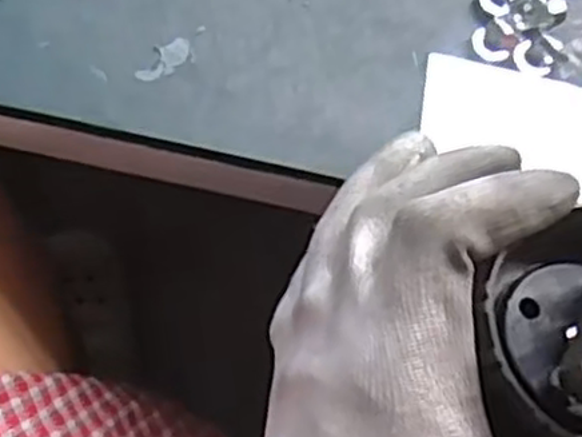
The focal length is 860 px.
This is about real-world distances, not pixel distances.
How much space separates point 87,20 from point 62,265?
1.477 ft

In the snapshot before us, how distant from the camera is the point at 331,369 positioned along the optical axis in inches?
9.42

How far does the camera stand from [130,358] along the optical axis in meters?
0.81

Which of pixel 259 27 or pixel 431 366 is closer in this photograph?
pixel 431 366

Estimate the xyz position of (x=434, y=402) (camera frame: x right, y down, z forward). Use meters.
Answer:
(0.034, 0.045, 0.228)

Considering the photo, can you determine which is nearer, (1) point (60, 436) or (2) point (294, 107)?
(2) point (294, 107)

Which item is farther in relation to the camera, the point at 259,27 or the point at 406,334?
the point at 259,27

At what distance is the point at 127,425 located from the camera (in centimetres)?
39.1

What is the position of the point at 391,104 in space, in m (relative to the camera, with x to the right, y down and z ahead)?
(0.034, -0.040, 0.314)

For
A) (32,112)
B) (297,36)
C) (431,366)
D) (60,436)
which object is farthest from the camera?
(60,436)

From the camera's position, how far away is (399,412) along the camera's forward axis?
22.6 cm

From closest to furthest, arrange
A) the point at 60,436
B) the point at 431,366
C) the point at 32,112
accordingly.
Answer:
1. the point at 431,366
2. the point at 32,112
3. the point at 60,436

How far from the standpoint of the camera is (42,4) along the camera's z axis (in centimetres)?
30.1

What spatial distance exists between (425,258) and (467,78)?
11.6 centimetres

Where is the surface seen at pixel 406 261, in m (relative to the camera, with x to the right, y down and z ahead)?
(0.028, 0.010, 0.229)

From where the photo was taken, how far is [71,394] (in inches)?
14.58

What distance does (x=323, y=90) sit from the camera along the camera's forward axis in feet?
1.03

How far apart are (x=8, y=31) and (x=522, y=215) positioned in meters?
0.18

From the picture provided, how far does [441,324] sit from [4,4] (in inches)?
7.37

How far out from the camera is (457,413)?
0.23 meters

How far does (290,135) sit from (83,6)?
0.09 m

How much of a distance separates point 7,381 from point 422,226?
0.20 meters

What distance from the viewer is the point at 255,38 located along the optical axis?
31.3cm
